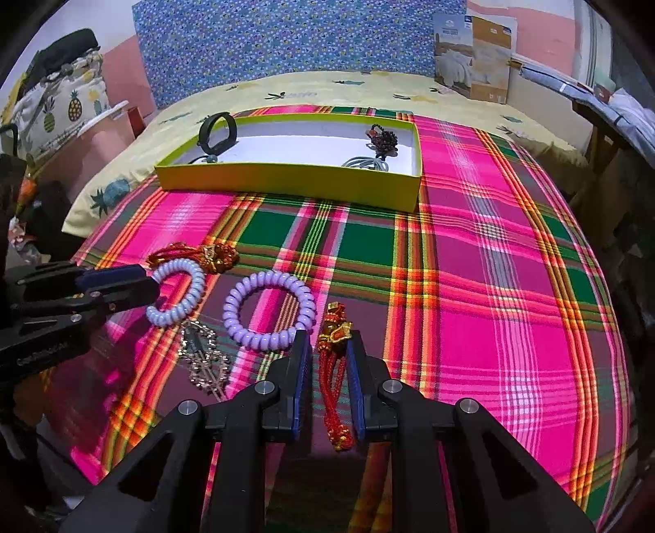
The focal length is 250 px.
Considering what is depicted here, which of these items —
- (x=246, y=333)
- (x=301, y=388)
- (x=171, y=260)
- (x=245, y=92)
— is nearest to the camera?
(x=301, y=388)

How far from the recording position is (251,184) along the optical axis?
21.0cm

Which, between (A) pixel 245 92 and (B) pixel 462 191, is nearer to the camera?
(B) pixel 462 191

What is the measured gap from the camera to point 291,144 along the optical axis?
28.5 cm

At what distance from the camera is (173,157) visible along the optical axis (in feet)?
0.805

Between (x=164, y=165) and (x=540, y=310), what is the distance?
39.5 cm

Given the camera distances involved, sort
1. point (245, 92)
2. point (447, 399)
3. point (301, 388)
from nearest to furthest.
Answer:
point (301, 388) < point (447, 399) < point (245, 92)

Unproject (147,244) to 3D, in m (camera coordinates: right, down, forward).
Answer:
(-0.163, -0.028, 0.187)

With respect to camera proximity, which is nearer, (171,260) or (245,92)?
(171,260)

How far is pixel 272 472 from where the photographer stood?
0.086 meters

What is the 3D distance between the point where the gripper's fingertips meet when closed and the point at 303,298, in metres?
0.031

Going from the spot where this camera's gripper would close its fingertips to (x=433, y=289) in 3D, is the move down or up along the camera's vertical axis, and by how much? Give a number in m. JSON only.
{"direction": "up", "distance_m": 0.027}

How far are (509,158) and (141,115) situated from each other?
1.667 meters

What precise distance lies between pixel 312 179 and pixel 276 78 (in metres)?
1.305

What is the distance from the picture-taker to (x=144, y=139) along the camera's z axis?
25.56 inches

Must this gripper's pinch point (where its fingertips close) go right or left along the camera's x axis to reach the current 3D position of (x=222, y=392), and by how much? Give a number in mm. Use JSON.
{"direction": "left", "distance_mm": 55}

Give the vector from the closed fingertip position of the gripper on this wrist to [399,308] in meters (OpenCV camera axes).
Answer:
(0.042, -0.017, 0.012)

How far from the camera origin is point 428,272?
0.156m

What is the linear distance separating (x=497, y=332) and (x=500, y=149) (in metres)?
0.333

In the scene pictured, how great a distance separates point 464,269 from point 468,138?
11.36 inches

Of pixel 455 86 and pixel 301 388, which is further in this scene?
pixel 455 86

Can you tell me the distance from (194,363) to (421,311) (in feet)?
0.439

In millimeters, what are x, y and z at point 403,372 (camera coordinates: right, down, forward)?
(40, 50, 118)

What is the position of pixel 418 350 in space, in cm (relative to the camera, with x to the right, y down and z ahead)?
(4.9, 4.0, 12.4)

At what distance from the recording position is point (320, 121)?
0.935 feet

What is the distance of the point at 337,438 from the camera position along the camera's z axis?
94 mm

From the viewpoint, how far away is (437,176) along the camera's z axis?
9.13 inches
